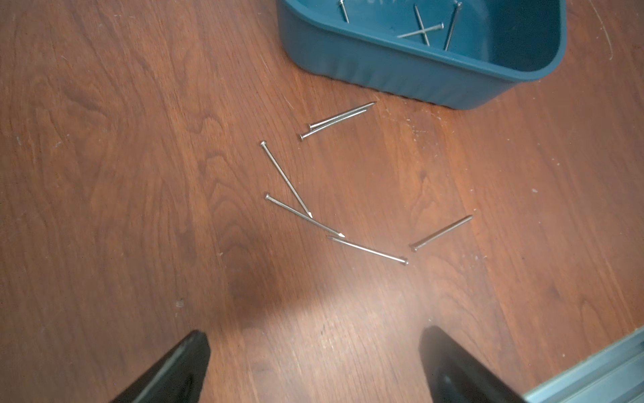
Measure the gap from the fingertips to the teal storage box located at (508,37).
31.6cm.

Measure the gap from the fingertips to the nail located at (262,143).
15.1cm.

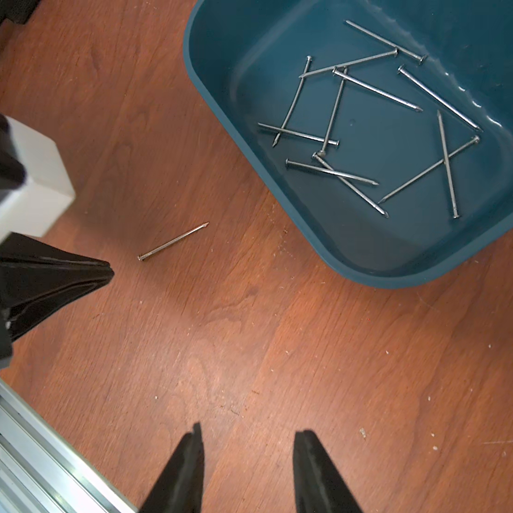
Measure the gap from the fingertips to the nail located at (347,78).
26.0cm.

